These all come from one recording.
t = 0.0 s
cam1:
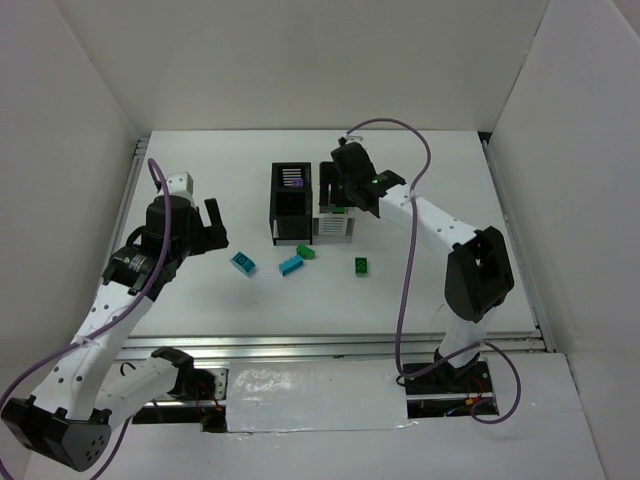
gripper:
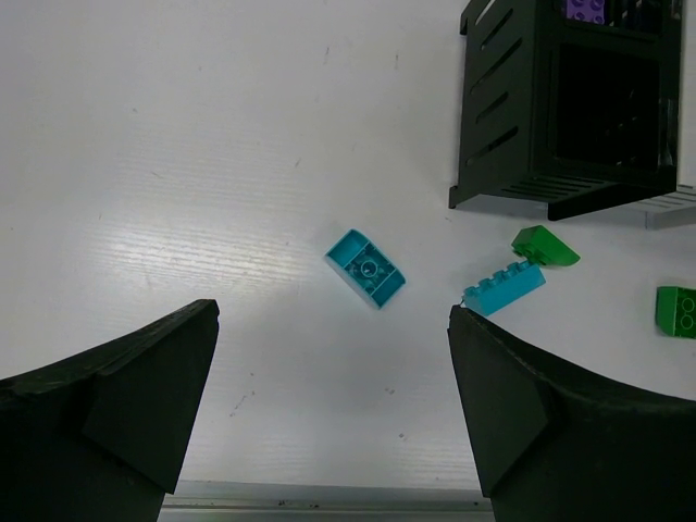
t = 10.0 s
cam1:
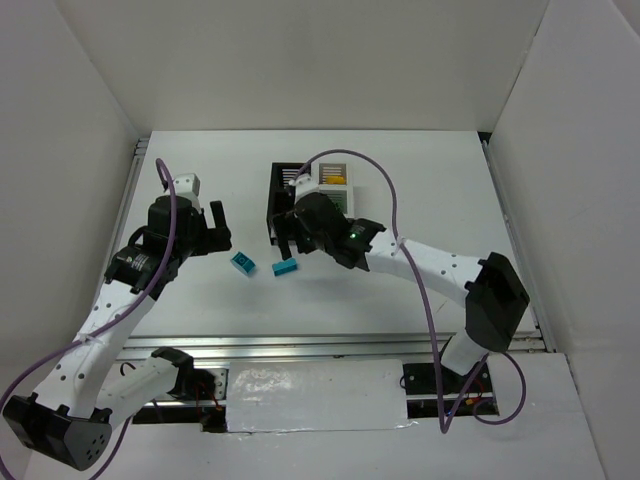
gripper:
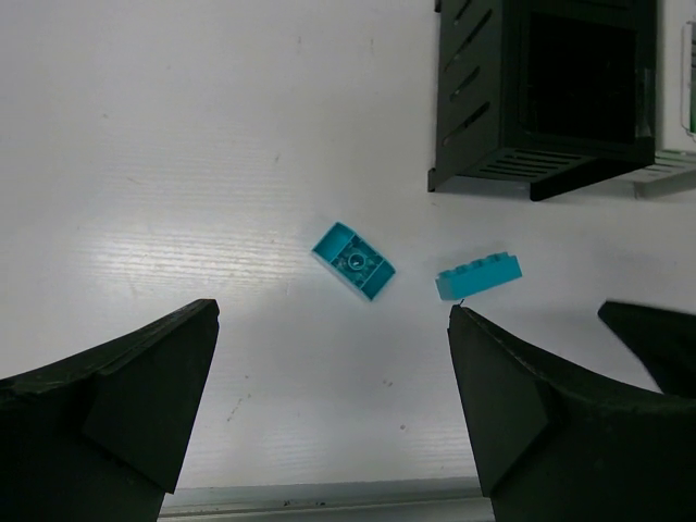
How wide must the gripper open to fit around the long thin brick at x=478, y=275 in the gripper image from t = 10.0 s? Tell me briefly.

About 2.7 cm.

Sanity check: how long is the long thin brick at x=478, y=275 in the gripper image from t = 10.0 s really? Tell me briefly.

Approximately 6.9 cm.

